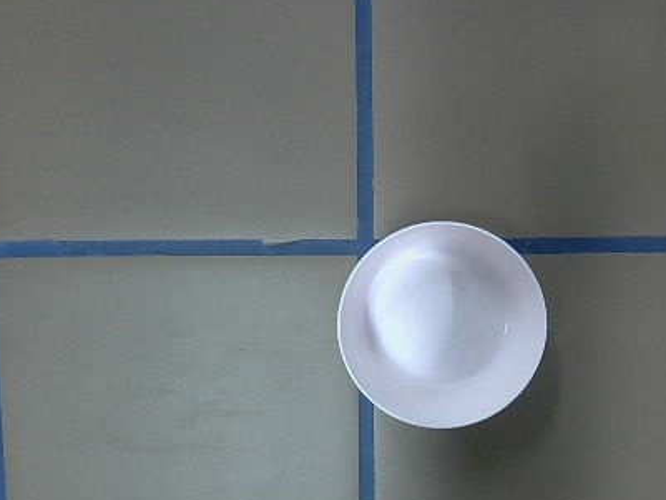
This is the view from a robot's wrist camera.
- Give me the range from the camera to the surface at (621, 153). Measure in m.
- 0.456 m
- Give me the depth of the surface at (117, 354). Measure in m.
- 0.503 m
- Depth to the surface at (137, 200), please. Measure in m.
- 0.494 m
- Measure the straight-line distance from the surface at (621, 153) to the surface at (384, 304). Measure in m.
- 0.169 m
